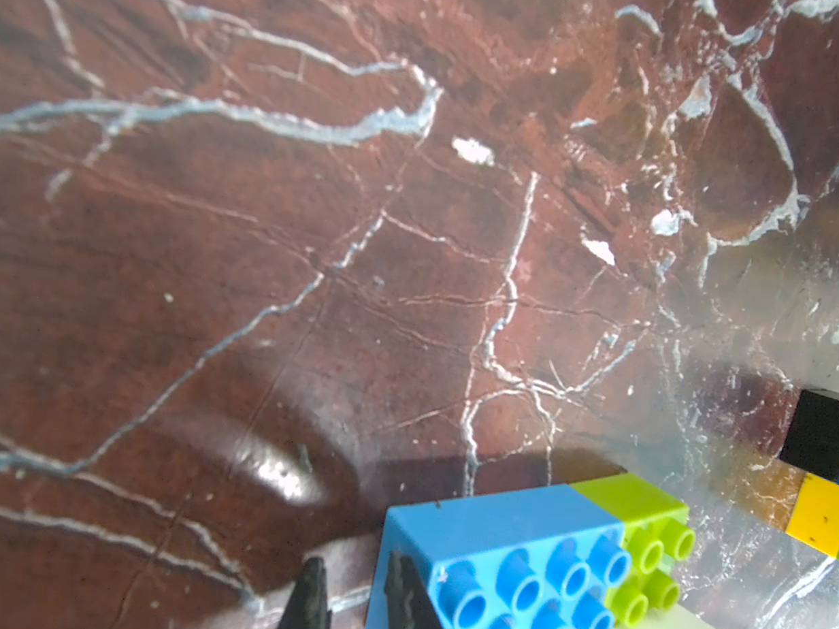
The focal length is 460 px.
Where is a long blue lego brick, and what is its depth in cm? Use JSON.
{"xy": [518, 557], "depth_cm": 10.1}
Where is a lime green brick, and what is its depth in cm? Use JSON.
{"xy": [654, 514], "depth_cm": 12.6}
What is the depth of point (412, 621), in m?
0.076
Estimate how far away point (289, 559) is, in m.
0.098
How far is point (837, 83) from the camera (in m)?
0.158
